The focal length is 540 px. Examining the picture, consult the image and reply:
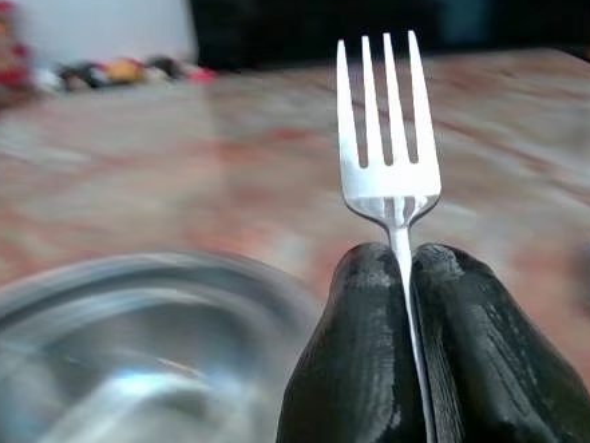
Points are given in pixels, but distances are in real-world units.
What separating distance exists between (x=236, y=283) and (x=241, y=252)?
4.77 inches

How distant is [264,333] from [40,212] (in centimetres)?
33.8

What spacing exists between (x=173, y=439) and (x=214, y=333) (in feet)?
0.140

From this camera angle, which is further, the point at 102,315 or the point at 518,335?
the point at 102,315

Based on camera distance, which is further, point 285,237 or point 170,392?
point 285,237

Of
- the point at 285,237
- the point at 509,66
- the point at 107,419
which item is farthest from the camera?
the point at 509,66

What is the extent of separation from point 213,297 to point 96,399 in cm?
5.9

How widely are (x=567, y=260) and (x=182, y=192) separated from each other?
1.039 feet

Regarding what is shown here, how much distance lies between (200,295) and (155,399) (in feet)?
0.154

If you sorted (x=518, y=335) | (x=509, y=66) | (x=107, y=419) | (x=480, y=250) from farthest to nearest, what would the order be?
(x=509, y=66), (x=480, y=250), (x=107, y=419), (x=518, y=335)

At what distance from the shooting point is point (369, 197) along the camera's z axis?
0.121 meters

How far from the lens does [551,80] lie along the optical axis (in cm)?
73.4

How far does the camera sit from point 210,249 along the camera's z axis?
37.6cm

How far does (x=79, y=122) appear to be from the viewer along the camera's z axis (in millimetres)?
839

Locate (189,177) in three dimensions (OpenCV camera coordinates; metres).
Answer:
(-0.097, -0.041, 0.509)

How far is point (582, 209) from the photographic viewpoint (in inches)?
14.11

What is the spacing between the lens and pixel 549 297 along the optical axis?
0.902 ft

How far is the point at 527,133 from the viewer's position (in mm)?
511

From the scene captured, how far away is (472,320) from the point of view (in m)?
0.067

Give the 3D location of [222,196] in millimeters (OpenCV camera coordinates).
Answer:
(-60, -21, 460)

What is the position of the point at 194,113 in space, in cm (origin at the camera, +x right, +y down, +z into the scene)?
(-14.6, -15.9, 80.8)

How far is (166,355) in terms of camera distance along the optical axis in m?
0.225

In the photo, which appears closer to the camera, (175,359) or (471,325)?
(471,325)
